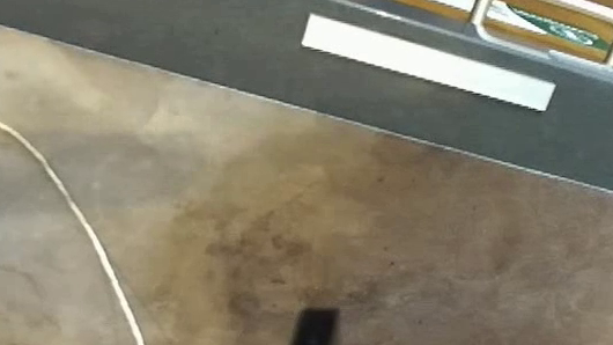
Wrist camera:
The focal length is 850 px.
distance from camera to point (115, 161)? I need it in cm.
around 39.6 centimeters
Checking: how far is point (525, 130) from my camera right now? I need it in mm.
around 409 millimeters
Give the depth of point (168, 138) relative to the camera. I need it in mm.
around 393 millimeters
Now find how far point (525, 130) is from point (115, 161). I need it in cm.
around 19.2 centimeters
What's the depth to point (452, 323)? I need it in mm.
around 451 millimeters
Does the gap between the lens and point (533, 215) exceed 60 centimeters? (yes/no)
no
